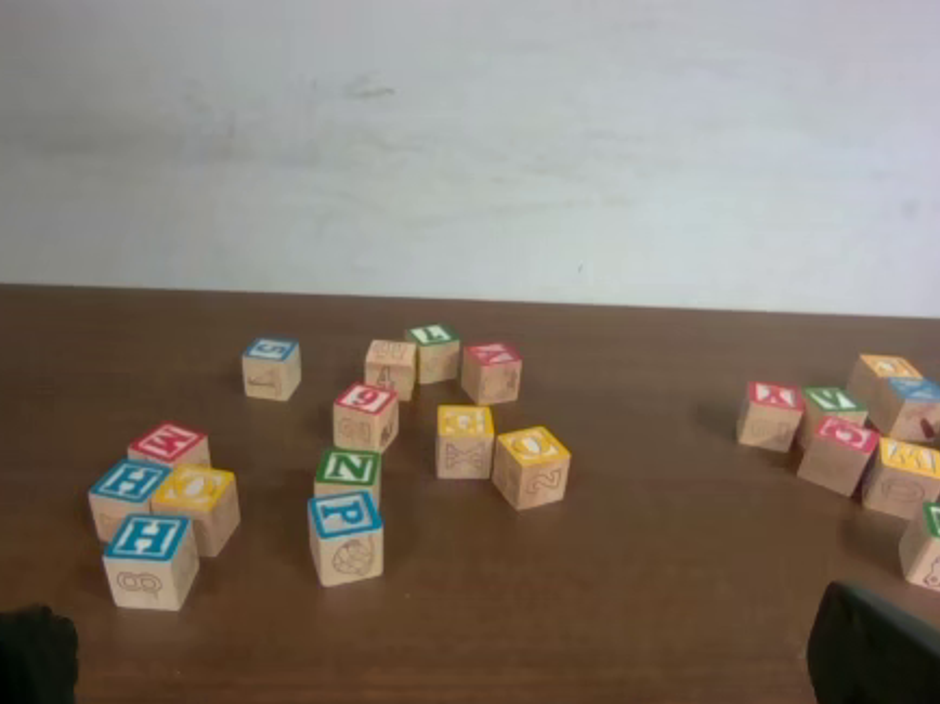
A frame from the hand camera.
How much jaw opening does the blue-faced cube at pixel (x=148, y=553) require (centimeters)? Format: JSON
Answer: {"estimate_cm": 4.0}
